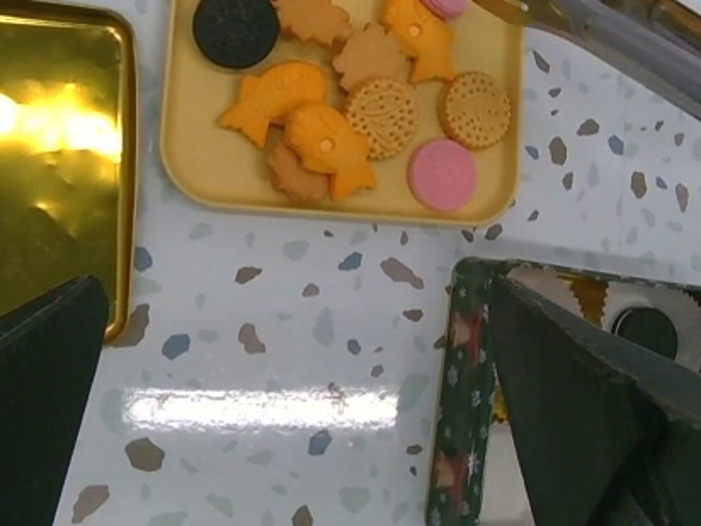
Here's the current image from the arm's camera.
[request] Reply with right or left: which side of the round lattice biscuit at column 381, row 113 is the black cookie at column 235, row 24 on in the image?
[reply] Left
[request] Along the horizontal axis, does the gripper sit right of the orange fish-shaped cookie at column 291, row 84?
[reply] Yes
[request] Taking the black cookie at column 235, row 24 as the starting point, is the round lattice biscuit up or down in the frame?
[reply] Down
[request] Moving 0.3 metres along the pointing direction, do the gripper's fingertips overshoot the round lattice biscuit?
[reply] Yes
